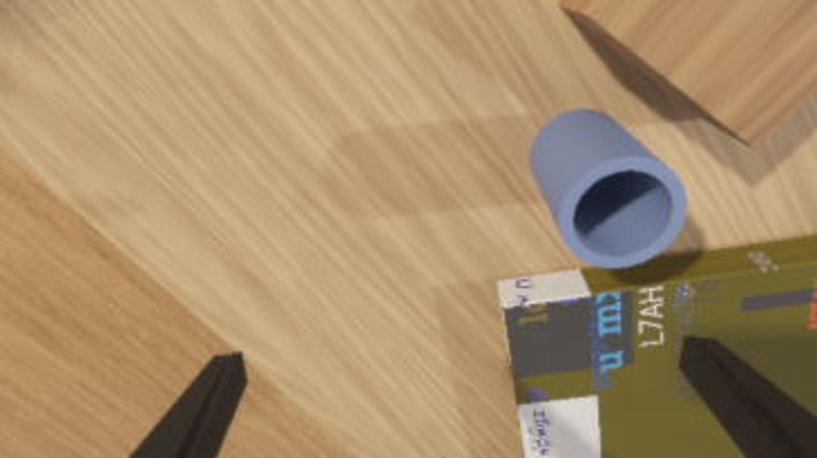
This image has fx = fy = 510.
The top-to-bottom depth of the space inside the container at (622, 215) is 4.8 centimetres.
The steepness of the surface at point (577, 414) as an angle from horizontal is 0°.
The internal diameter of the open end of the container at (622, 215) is 3.2 centimetres.
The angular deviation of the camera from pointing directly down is 28°.
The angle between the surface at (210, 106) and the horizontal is 0°.
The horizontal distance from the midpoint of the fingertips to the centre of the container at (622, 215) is 5.6 centimetres.
